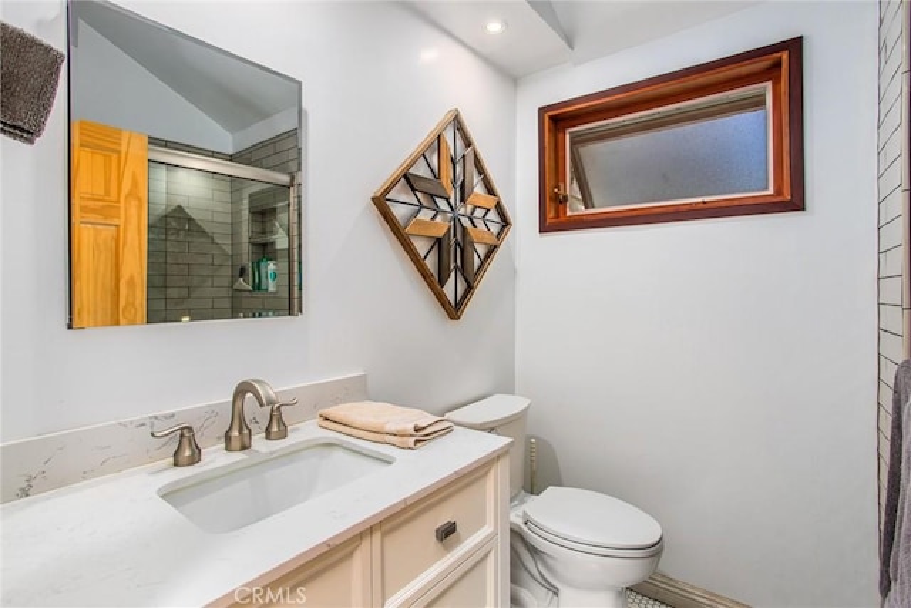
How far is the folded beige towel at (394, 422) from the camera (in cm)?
117.8
